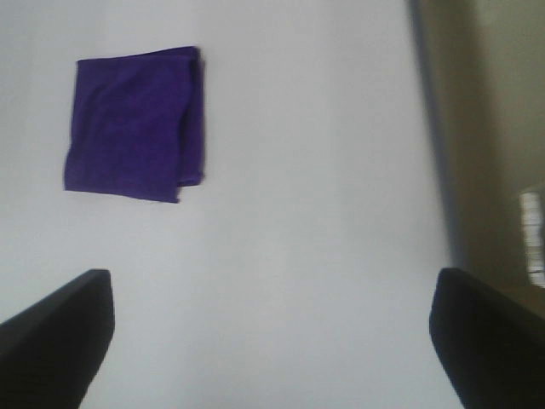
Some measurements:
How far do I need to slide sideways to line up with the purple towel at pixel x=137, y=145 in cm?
14cm left

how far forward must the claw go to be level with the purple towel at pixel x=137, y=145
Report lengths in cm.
roughly 37cm

